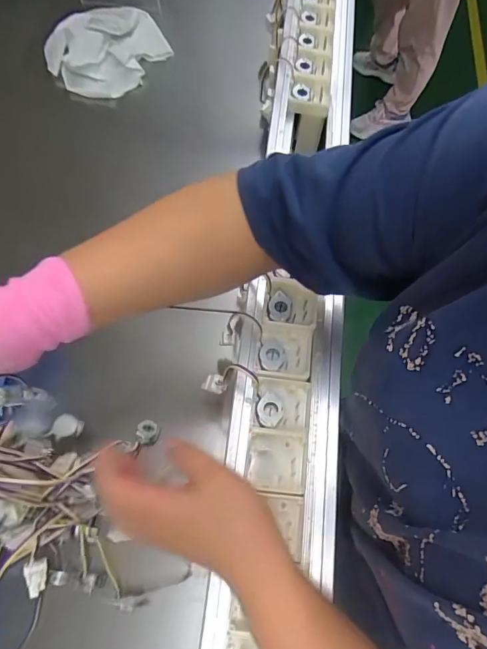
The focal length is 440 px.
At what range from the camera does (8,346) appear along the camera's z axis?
28.3cm

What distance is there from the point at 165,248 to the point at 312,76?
40.5 centimetres

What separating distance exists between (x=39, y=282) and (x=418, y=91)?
1753 mm

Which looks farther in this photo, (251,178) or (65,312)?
(251,178)

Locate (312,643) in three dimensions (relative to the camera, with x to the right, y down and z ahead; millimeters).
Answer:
(39, 184, 236)

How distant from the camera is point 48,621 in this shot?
2.473ft

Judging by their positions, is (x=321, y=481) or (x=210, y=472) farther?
(x=321, y=481)

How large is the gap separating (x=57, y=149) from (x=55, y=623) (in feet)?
4.589

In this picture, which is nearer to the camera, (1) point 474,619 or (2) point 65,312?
(1) point 474,619

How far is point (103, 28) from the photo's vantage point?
0.820 meters

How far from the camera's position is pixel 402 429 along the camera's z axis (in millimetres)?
255

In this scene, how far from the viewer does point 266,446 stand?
1.249 ft

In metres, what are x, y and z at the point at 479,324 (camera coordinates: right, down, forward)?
(0.123, 0.001, 0.215)

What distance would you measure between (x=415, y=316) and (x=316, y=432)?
0.169 m

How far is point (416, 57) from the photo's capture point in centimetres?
147.6

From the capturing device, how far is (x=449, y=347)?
0.753 ft

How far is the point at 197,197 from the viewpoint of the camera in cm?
31.2

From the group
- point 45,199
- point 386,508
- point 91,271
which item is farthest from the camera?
point 45,199

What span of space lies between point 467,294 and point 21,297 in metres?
0.258

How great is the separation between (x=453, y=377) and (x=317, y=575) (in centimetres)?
20.9

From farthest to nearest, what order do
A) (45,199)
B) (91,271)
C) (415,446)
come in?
(45,199)
(91,271)
(415,446)

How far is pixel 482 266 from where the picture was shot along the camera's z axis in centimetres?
21.0

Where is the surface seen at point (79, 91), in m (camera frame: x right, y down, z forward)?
(-0.276, -0.393, 0.803)
